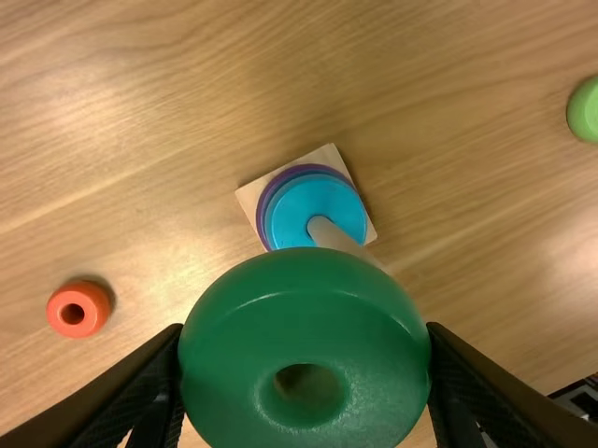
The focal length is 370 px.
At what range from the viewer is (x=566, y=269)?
331 millimetres

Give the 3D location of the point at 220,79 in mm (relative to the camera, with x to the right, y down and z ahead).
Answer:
(-62, -108, 276)

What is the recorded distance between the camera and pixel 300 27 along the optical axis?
276 mm

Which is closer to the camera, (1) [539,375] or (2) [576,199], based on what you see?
(2) [576,199]

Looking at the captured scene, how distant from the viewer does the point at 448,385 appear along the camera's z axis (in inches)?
2.56

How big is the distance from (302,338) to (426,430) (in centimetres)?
34.7

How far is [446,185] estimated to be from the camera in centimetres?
30.7

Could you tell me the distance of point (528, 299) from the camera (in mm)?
332

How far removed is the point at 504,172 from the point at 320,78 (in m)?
0.175

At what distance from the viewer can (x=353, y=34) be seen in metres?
0.281

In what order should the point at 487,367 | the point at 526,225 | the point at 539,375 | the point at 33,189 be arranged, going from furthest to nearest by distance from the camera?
the point at 539,375, the point at 526,225, the point at 33,189, the point at 487,367

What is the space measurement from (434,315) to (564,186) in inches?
6.37

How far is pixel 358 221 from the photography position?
236mm

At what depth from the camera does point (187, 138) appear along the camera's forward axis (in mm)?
280

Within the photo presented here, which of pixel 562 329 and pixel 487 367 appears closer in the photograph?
pixel 487 367

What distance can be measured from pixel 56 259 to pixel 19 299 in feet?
0.144

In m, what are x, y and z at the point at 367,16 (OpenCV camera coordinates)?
(0.051, -0.159, 0.280)
